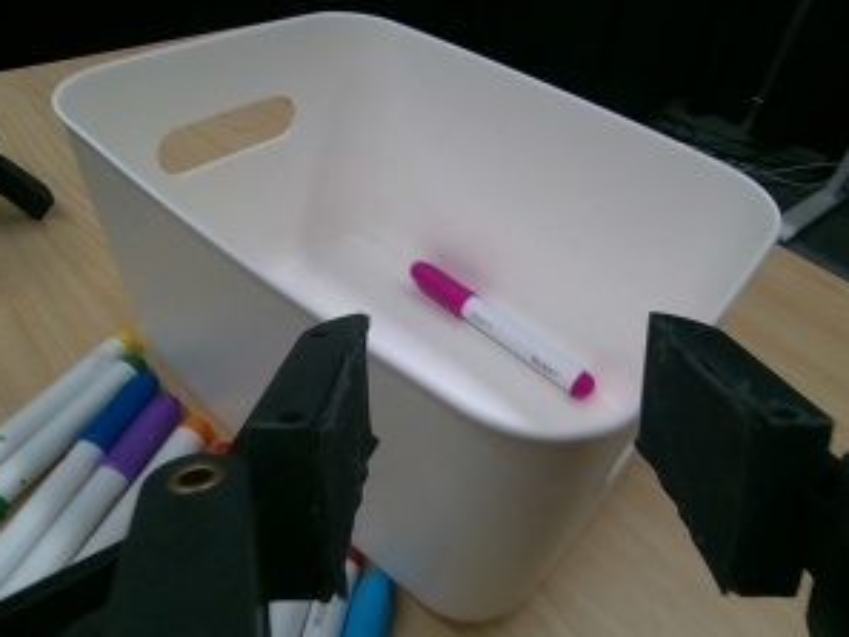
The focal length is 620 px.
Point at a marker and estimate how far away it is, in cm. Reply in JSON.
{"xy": [438, 287], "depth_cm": 37.4}
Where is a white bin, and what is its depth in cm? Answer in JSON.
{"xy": [438, 161], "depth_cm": 35.7}
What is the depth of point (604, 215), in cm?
30.5
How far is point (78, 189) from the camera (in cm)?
43.9
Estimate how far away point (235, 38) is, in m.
0.296
